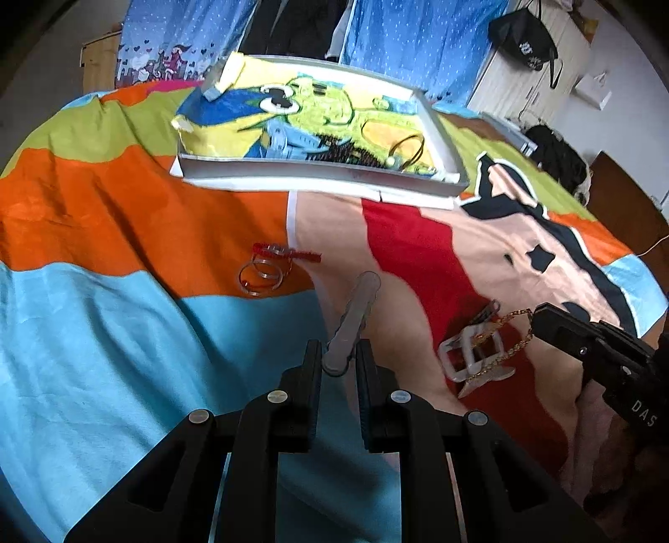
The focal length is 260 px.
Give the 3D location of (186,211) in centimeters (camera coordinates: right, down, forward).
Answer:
(-12.0, -5.6, 17.6)

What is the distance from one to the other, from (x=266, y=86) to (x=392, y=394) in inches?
15.98

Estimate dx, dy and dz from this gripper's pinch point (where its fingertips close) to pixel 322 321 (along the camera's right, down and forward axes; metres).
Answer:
(-0.009, -0.009, 0.033)

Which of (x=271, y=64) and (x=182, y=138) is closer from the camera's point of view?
(x=182, y=138)

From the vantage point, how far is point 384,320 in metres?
0.177

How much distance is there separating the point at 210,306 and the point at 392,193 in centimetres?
24.3

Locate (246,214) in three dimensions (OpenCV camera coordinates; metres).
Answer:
(-0.080, -0.060, 0.213)

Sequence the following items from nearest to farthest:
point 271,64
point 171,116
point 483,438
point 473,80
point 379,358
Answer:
point 483,438 → point 379,358 → point 171,116 → point 271,64 → point 473,80

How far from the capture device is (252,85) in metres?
0.281

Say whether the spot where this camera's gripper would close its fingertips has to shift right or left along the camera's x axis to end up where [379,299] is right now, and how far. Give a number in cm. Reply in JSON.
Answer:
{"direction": "right", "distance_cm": 3.2}

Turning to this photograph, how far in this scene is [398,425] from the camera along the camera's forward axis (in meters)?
0.069

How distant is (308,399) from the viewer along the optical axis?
0.078 m

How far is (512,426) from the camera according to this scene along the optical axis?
0.515 ft

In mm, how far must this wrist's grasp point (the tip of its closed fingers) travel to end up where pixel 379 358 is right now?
44

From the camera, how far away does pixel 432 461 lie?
50 millimetres

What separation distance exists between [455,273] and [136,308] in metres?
0.295

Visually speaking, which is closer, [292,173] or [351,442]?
[351,442]

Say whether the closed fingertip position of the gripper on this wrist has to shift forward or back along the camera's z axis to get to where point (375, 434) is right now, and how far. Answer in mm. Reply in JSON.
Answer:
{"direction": "back", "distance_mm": 65}

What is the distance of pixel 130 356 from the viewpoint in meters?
0.102

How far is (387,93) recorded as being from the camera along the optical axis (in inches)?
14.01

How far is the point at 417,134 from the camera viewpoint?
1.127ft

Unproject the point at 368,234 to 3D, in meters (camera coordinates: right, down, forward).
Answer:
(0.033, -0.049, 0.258)

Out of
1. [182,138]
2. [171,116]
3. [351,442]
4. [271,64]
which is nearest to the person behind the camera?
[351,442]

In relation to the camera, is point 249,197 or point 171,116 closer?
point 249,197

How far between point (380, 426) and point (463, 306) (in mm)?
190

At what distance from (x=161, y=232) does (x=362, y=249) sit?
18.0 cm

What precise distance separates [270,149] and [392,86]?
0.307m
